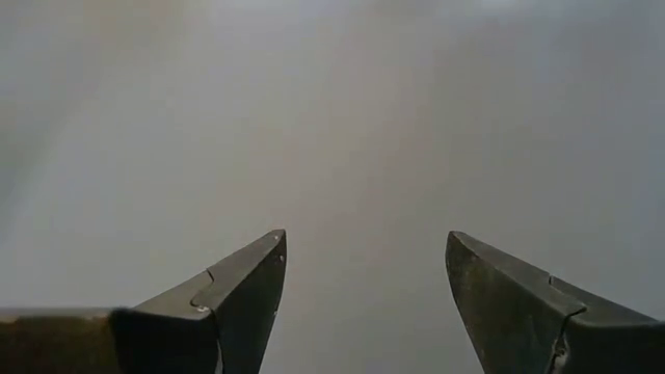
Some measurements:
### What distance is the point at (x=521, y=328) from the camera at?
About 7.0 centimetres

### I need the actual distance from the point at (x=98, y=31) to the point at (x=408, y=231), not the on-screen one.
About 33.3 centimetres

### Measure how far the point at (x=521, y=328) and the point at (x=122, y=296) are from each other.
About 20.9 centimetres

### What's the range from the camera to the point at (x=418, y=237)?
About 19.3 centimetres

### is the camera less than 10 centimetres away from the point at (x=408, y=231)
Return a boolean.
False

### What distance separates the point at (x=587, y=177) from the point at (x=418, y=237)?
About 10.8 centimetres

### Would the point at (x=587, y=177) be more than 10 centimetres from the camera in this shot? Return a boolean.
True

